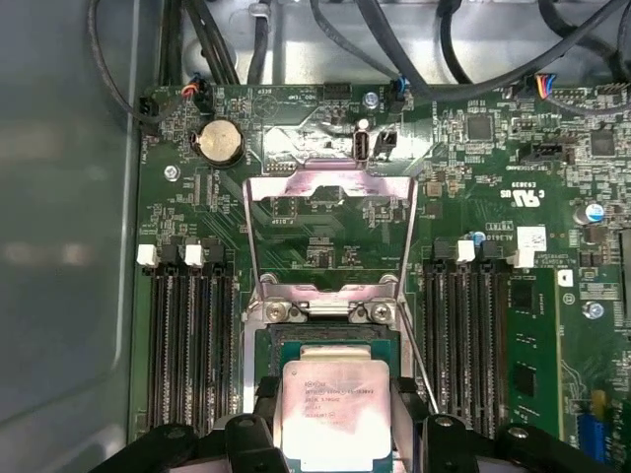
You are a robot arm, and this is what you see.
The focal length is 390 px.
Query: Looking at this photo, what's the depth of the cpu cover at (332, 177)?
Result: around 136 mm
Query: How far from point (89, 223) is the coin battery at (218, 141)?
Result: around 66 mm
Query: Which is the closer of the two, point (314, 396) or the coin battery at (218, 141)?
Result: point (314, 396)
Query: Where along the depth axis is point (89, 223), counting from the camera?
Result: around 151 mm
Query: If I'm looking through this camera, how far away is point (364, 121)?
Result: around 175 mm
Query: how far between the cpu cover at (332, 177) and point (447, 242)
Result: around 63 mm
Query: Where along the depth axis is point (403, 92), counting from the camera?
Result: around 173 mm
